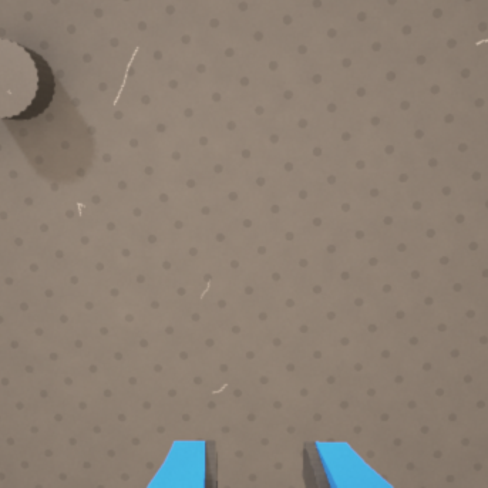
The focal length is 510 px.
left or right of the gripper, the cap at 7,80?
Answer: Left
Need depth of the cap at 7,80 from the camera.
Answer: Around 18 cm
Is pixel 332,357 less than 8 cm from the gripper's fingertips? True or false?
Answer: False
